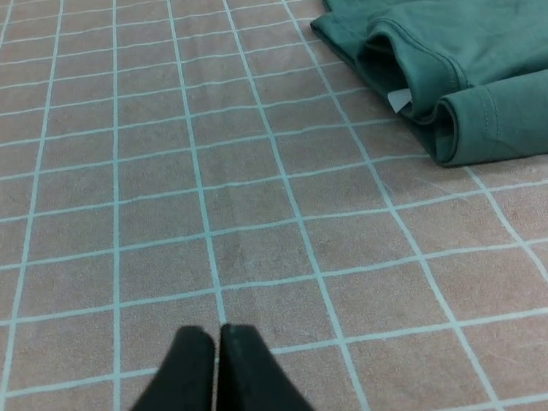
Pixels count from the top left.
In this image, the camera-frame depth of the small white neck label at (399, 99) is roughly 39 centimeters.
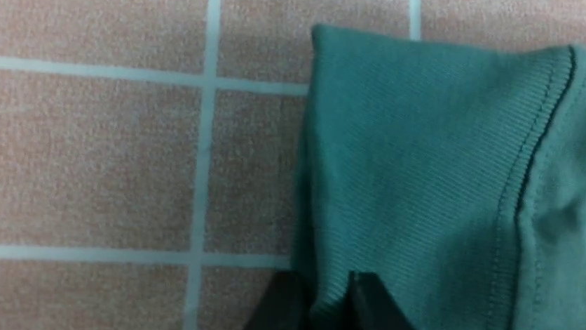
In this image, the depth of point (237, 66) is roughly 14 centimeters.
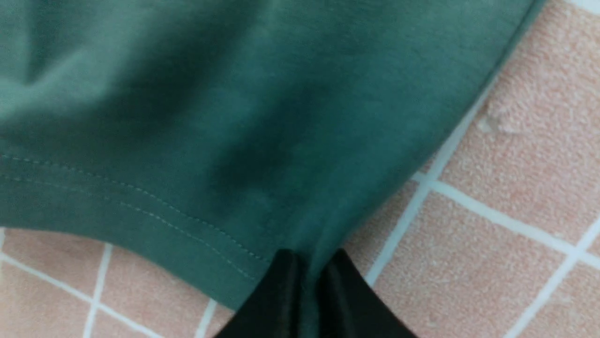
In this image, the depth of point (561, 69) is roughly 9 centimeters.
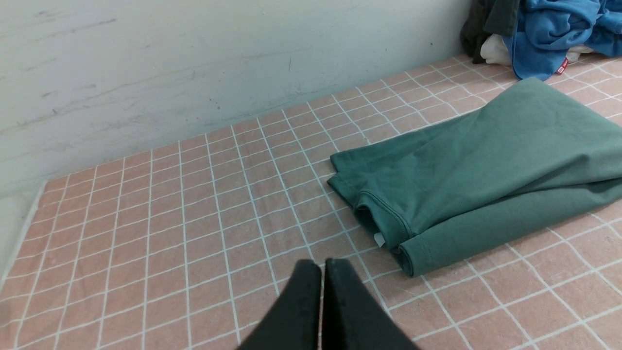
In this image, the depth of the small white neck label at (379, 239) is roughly 47 centimeters.
